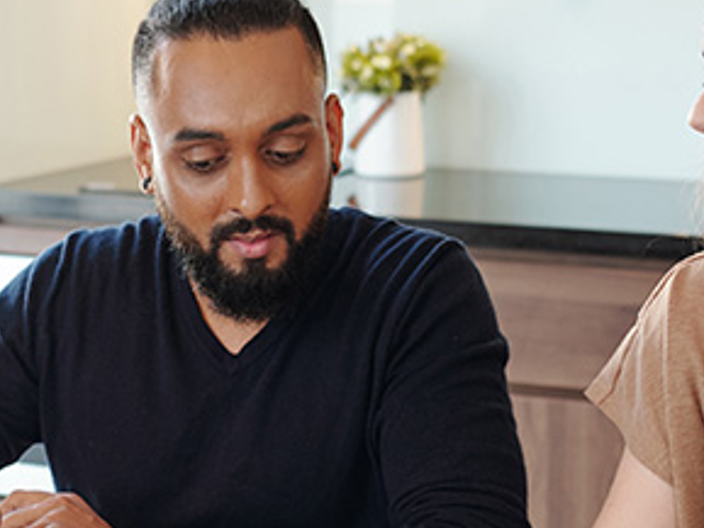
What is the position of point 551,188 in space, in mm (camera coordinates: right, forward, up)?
(358, 3596, 135)

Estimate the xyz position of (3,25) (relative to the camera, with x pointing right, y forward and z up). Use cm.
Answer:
(-63, 364, 43)

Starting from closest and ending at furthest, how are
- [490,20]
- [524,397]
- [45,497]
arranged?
[45,497], [524,397], [490,20]

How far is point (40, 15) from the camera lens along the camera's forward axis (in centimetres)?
375

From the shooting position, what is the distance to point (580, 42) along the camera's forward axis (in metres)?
3.74

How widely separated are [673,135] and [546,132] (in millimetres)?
242

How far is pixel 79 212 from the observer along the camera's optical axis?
3.45m

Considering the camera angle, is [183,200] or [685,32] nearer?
[183,200]

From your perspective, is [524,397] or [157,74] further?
[524,397]

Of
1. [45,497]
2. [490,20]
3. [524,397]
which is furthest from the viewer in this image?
[490,20]

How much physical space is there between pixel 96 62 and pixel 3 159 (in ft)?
1.32

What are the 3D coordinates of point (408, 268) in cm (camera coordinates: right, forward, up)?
(6, 198, 0)

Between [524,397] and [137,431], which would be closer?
[137,431]

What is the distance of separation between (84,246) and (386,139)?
161 centimetres

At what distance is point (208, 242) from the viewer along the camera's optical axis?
1.95 meters

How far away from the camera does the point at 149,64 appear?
6.54ft

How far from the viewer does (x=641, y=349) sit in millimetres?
1847

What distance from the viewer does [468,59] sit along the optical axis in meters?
3.82

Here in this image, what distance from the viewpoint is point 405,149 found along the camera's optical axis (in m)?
3.68

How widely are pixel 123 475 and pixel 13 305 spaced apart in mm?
226

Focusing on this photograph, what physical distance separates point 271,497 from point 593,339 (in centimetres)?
128

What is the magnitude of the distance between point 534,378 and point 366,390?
4.14ft

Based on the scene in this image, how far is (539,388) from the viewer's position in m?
3.18
